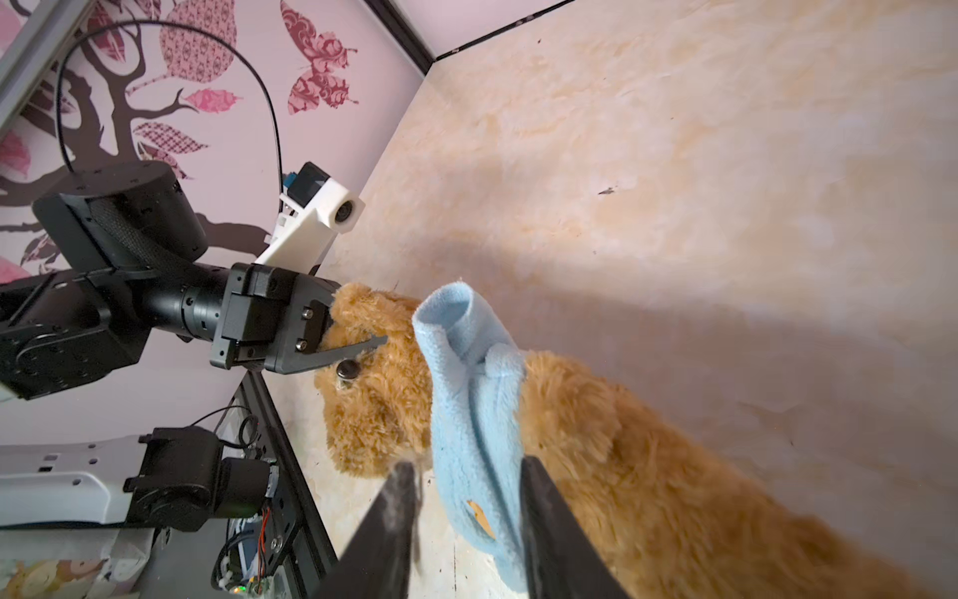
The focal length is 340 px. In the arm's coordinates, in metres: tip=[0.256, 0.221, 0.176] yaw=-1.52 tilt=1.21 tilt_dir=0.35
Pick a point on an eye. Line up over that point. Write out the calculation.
Eye: at (347, 369)
Spot straight below the gripper: (633, 513)
Offset right in the picture ≈ -0.121 m
Offset up in the picture ≈ 0.075 m
Picture right, in the arm's axes = (cos(yaw), sin(yaw)) = (cos(-1.52), sin(-1.52)) = (0.051, -0.999)
Picture up, in the arm's axes = (-sin(yaw), cos(yaw)) = (0.999, 0.051)
Move = offset right * picture right + offset up * picture up = -0.121 * (0.051, -0.999) + 0.075 * (0.999, 0.051) = (0.069, 0.125) m
Goal = tip + move = (0.256, 0.221) + (0.069, 0.125) = (0.325, 0.346) m
Distance to move = sqrt(0.069^2 + 0.125^2) = 0.143 m
Lined up before the move (within 0.02 m)? 0.143 >= 0.02, so no
